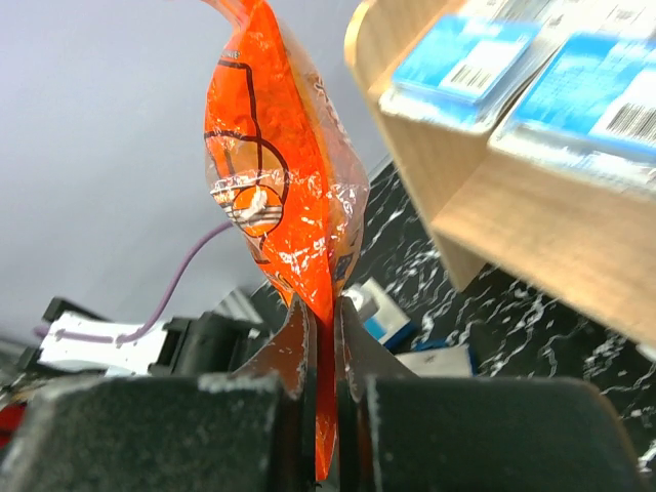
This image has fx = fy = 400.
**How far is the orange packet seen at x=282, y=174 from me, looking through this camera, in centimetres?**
12.2 cm

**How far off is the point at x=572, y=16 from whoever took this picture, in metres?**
0.272 m

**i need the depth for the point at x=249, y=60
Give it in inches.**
4.5 in

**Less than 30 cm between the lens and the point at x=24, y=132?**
no

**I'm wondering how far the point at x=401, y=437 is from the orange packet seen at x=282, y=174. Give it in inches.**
4.0 in

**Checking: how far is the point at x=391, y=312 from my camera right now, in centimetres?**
66.5 cm

